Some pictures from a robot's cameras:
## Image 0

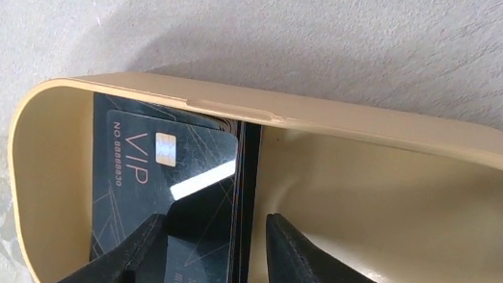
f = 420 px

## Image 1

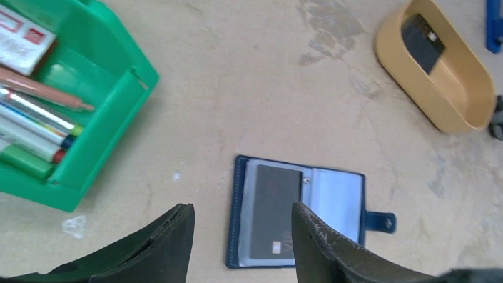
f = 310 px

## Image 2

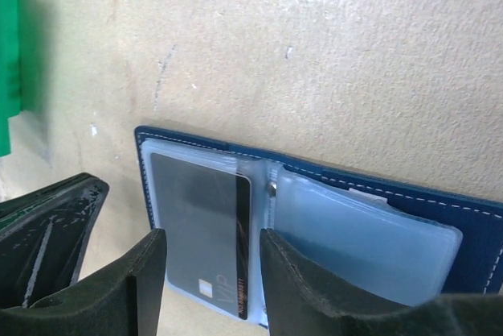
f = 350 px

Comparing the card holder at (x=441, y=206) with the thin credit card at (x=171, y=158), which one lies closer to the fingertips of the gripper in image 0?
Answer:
The thin credit card
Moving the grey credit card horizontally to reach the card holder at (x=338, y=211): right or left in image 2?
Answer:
Right
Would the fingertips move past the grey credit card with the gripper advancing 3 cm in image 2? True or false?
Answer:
True
